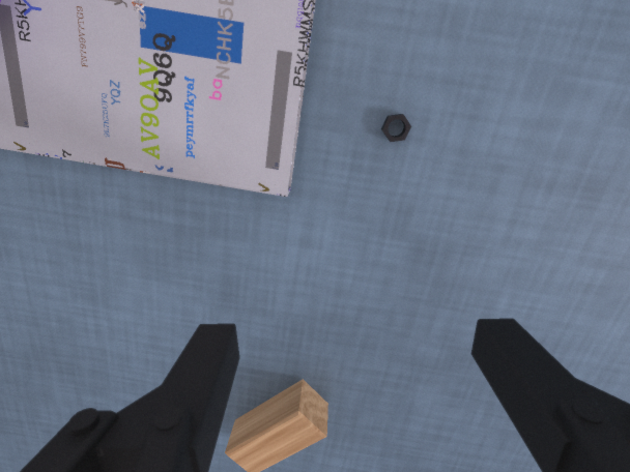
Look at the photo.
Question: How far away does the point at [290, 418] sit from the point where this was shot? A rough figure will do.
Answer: 17 centimetres.

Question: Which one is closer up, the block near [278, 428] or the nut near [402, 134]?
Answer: The nut.

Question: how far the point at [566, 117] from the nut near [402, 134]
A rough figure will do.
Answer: 6 centimetres.

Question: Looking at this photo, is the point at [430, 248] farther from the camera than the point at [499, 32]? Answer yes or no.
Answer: Yes.

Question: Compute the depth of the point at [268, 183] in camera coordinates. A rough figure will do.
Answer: 14 centimetres.

